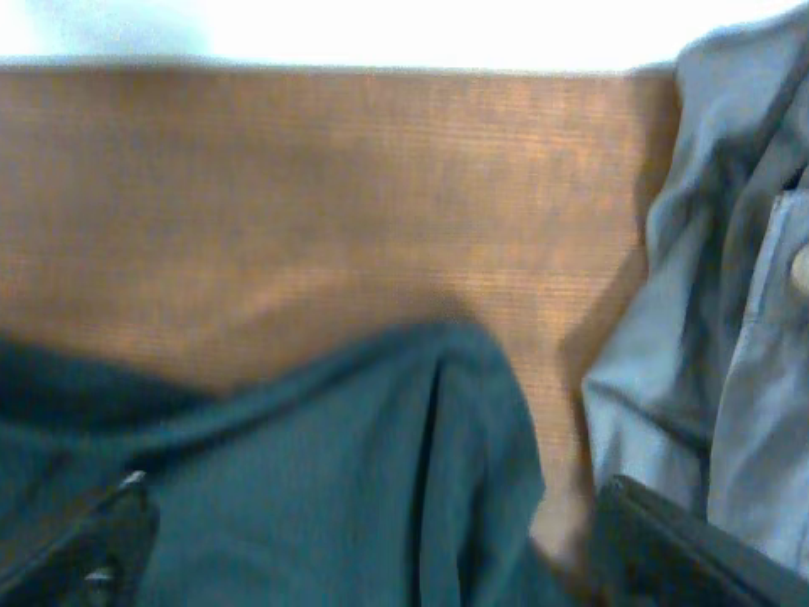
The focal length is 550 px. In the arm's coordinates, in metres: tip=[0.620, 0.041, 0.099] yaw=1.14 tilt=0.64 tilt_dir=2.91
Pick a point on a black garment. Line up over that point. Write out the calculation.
Black garment: pixel (344, 483)
Spot straight below the gripper: (409, 459)
Error right in the picture ≈ -0.022 m
Error up in the picture ≈ -0.009 m
Picture right, in the arm's axes = (cos(yaw), sin(yaw)) = (cos(1.14), sin(1.14)) = (0.418, 0.909)
Picture up, in the arm's axes = (-sin(yaw), cos(yaw)) = (-0.909, 0.418)
Move = error right × picture right + error up × picture up = -0.022 × (0.418, 0.909) + (-0.009) × (-0.909, 0.418) = (-0.001, -0.024) m
Target = tip + move = (0.620, 0.041) + (-0.001, -0.024) = (0.619, 0.017) m
Distance to move = √((-0.001)² + (-0.024)²) = 0.024 m
Lined up before the move (within 0.02 m)? 0.024 ≥ 0.02, so no
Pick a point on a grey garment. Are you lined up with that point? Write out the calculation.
Grey garment: pixel (718, 388)
Spot straight below the gripper: (409, 459)
Error right in the picture ≈ 0.092 m
Error up in the picture ≈ 0.022 m
Picture right, in the arm's axes = (cos(yaw), sin(yaw)) = (cos(1.14), sin(1.14)) = (0.418, 0.909)
Picture up, in the arm's axes = (-sin(yaw), cos(yaw)) = (-0.909, 0.418)
Move = error right × picture right + error up × picture up = 0.092 × (0.418, 0.909) + 0.022 × (-0.909, 0.418) = (0.018, 0.093) m
Target = tip + move = (0.620, 0.041) + (0.018, 0.093) = (0.638, 0.134) m
Distance to move = √(0.018² + 0.093²) = 0.095 m
Lined up (within 0.02 m)? 0.095 ≥ 0.02, so no
